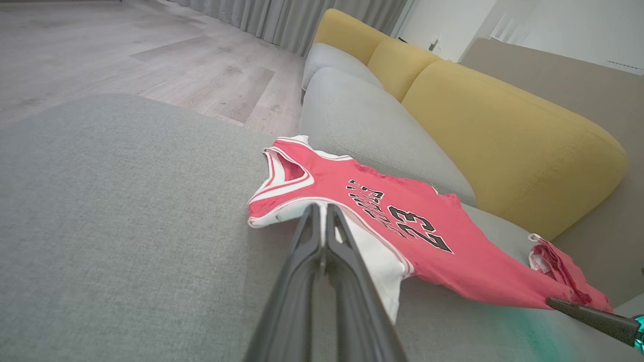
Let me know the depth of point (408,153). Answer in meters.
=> About 0.752 m
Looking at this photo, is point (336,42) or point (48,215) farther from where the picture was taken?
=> Point (336,42)
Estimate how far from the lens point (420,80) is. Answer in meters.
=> About 1.506 m
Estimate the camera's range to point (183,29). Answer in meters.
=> About 2.117 m
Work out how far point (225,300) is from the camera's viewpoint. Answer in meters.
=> About 0.198 m
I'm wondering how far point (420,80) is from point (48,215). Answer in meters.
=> About 1.715 m
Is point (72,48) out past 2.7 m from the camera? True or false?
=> False
